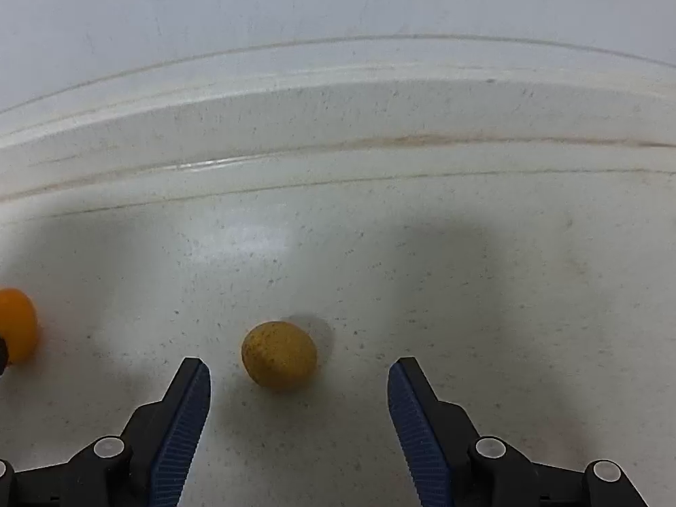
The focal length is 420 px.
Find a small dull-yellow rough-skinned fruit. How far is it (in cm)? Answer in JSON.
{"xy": [279, 356], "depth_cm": 13.9}
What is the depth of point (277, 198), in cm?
21.7
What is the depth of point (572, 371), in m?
0.139
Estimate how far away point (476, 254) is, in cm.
18.1
